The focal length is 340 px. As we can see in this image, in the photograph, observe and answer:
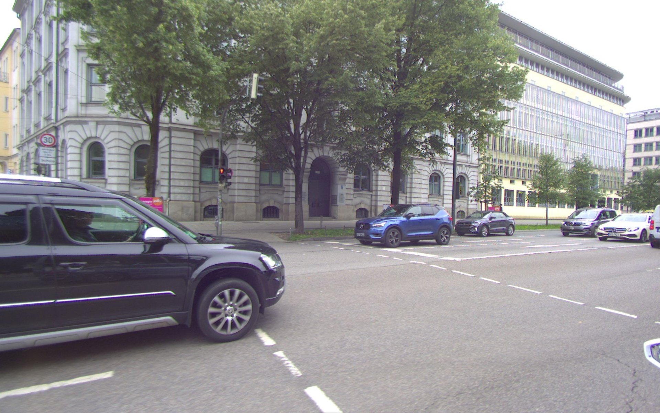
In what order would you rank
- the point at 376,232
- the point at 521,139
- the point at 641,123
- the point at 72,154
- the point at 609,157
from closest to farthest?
the point at 376,232, the point at 72,154, the point at 521,139, the point at 609,157, the point at 641,123

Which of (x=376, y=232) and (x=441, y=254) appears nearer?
(x=441, y=254)

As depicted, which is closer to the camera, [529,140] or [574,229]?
[574,229]

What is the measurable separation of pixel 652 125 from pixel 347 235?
91.5 m

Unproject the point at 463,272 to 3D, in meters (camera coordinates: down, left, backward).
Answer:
(1.32, -2.84, -7.34)

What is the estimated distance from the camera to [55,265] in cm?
287

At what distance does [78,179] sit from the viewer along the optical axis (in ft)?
69.1

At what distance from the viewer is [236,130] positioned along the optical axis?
19.3 m

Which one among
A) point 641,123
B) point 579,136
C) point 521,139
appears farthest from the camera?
point 641,123

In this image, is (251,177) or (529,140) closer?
(251,177)

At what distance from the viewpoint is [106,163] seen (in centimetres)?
2087

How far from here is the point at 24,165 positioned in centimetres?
3012

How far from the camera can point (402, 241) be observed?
1273cm

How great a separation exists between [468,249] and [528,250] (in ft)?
6.07

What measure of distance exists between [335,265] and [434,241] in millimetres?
7416

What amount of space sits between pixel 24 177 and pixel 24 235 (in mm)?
37240

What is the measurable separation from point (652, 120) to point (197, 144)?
95509mm

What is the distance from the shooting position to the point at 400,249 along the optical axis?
1129cm

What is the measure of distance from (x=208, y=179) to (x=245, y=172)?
2573 millimetres

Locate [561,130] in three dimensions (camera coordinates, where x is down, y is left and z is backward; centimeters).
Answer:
(-1054, -3208, -4747)

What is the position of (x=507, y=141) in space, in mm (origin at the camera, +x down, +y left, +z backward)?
(-7835, -21350, -41268)

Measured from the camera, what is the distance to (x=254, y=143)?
67.2 feet

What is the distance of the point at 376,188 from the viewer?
30.9m
